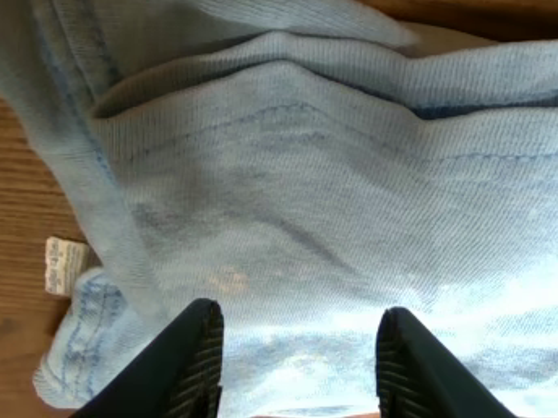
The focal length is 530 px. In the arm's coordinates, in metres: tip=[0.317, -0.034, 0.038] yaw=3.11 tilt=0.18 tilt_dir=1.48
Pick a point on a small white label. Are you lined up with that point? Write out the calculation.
Small white label: pixel (67, 261)
Where the gripper would land: (302, 186)
Gap right in the picture ≈ -0.071 m
Gap up in the picture ≈ -0.039 m
Picture right, in the arm's axes = (cos(yaw), sin(yaw)) = (cos(3.11), sin(3.11)) = (-1.000, 0.032)
Picture up, in the arm's axes = (-sin(yaw), cos(yaw)) = (-0.032, -1.000)
Move = gap right × picture right + gap up × picture up = -0.071 × (-1.000, 0.032) + (-0.039) × (-0.032, -1.000) = (0.072, 0.037) m
New position = tip + move = (0.317, -0.034) + (0.072, 0.037) = (0.389, 0.003) m
Distance to move = √(0.072² + 0.037²) = 0.081 m
Lined up (within 0.02 m)? 0.081 ≥ 0.02, so no
